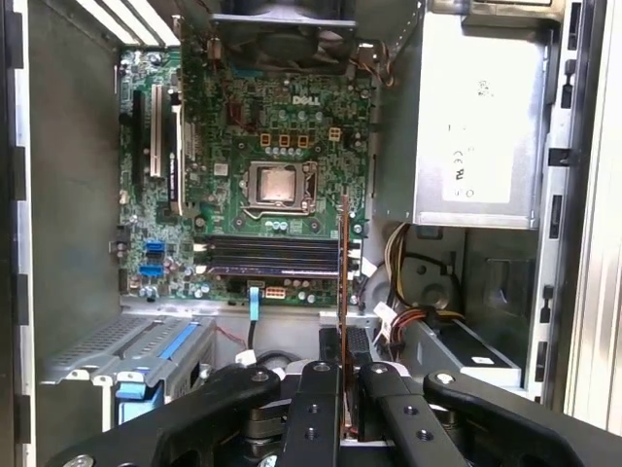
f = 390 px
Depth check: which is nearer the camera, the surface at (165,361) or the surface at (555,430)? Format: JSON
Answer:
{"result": "surface at (555,430)"}
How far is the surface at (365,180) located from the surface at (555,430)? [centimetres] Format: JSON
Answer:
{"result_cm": 31.9}
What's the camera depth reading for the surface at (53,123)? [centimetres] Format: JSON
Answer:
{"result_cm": 28.5}
